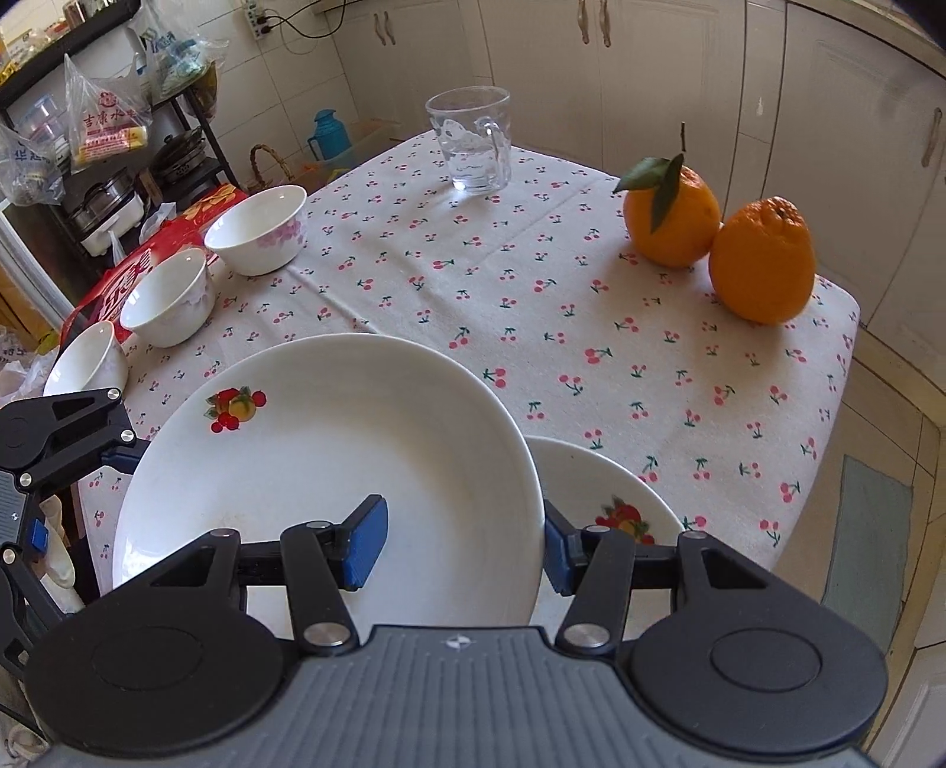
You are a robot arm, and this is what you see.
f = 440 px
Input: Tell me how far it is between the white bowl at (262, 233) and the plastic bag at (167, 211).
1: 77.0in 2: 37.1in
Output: 2
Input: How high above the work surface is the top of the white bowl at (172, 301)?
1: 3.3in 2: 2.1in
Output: 2
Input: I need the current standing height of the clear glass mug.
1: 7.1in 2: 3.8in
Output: 2
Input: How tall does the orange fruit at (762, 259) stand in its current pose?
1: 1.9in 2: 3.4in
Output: 2
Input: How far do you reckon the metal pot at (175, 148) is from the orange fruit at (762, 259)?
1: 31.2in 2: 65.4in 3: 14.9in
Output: 2
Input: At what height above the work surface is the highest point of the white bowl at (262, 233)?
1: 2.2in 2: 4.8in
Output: 1
